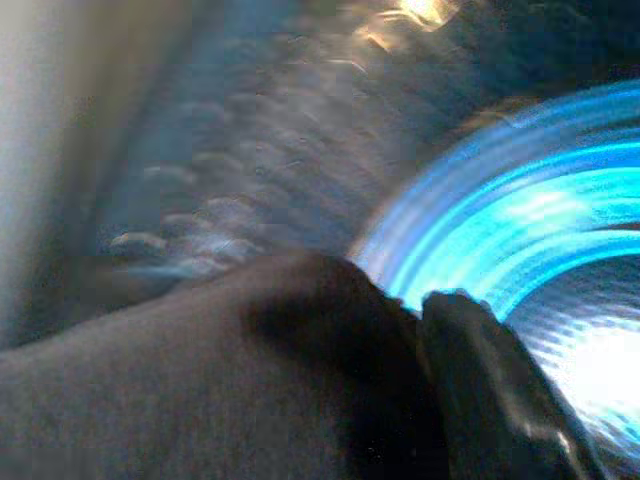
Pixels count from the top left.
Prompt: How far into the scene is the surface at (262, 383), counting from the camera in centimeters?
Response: Somewhere near 6.8 cm.

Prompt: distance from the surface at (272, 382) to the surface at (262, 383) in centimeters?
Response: The distance is about 0.2 cm.

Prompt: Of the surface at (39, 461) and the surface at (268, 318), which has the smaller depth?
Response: The surface at (39, 461) is closest.

